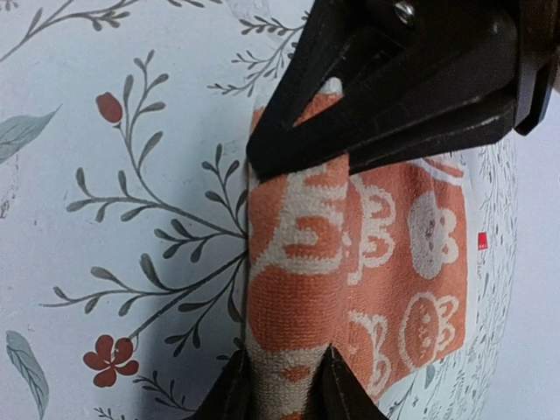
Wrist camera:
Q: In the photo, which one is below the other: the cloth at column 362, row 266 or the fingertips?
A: The fingertips appear below the cloth at column 362, row 266 in the photo.
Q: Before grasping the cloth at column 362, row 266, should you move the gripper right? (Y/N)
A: Y
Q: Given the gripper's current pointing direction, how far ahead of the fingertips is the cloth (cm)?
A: Looking down the gripper's axis, the fingertips are behind the cloth by 4 cm.
